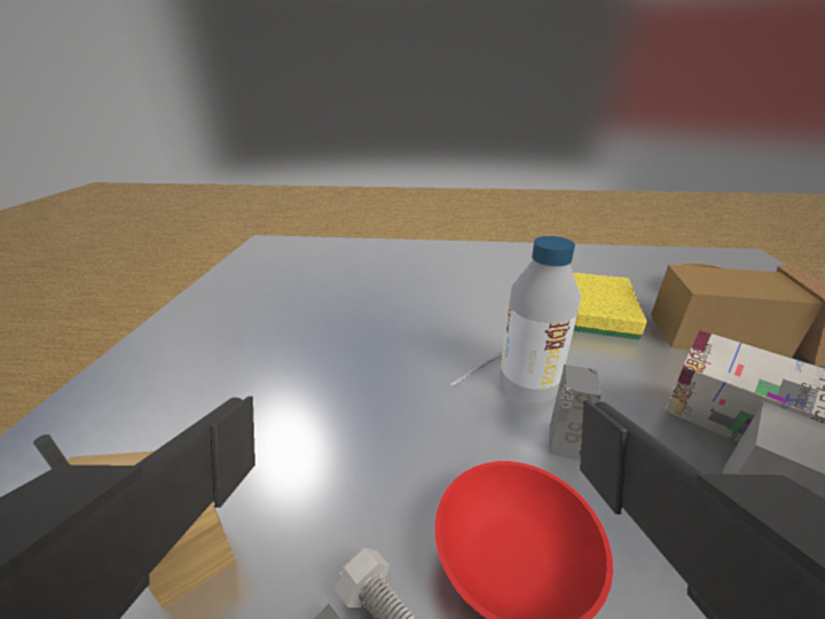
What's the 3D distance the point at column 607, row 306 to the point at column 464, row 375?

7.6in

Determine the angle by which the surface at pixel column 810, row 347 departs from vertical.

15 deg

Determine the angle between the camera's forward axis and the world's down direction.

59 deg

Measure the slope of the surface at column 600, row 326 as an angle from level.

89 deg

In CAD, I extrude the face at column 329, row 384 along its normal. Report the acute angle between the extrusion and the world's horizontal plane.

90 deg

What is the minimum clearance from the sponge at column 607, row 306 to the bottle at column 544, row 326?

3.3in

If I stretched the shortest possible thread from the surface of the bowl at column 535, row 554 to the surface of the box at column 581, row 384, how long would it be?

1.6in

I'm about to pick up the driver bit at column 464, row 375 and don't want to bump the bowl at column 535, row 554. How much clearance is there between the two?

4.4in

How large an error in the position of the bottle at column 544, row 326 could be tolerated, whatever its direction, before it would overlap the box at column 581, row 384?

1.2in

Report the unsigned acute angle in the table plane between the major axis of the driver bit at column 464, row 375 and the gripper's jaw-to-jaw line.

41 deg

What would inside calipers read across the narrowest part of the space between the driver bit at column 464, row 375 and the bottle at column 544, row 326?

0.6in

